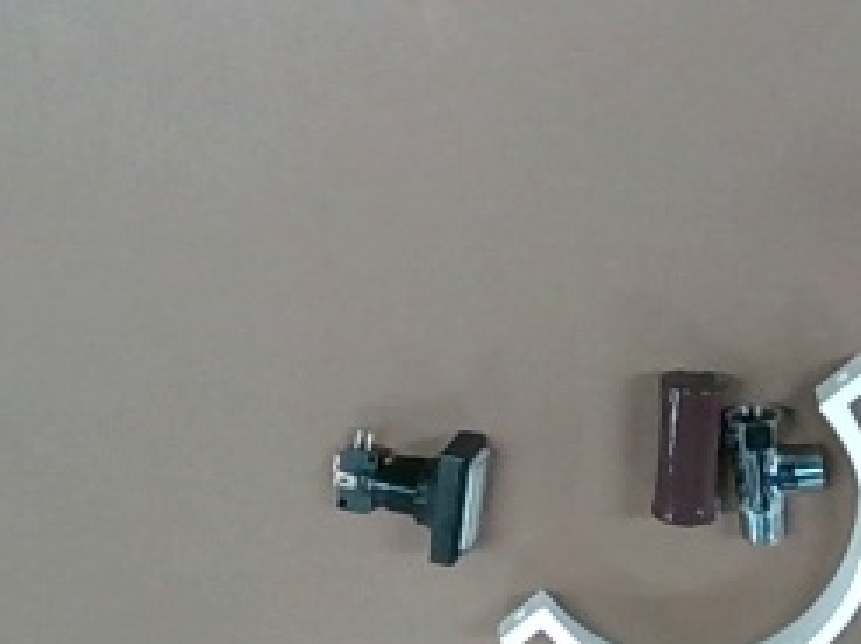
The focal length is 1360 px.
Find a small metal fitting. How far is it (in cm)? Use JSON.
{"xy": [768, 470], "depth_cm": 57.4}
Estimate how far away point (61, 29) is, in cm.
56.6
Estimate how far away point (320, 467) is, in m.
0.599
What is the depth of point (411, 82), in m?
0.566
